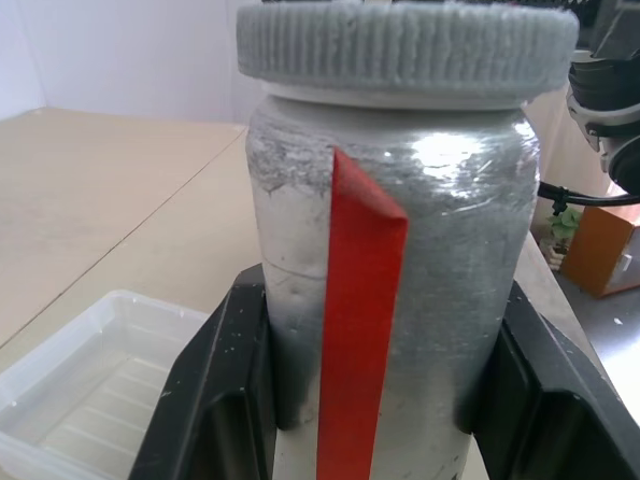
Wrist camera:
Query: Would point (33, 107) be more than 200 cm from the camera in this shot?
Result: no
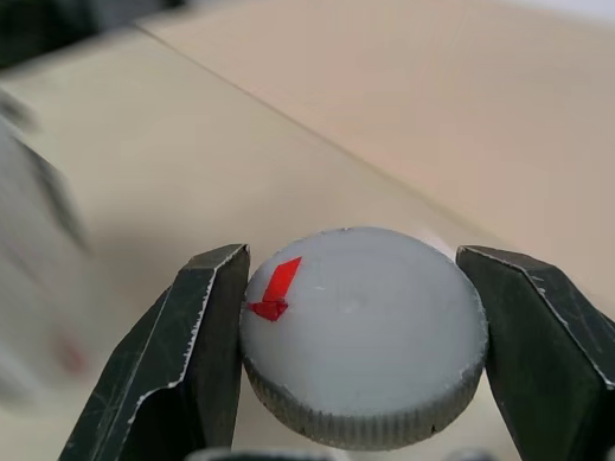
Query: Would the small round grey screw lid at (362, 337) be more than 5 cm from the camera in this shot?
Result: yes
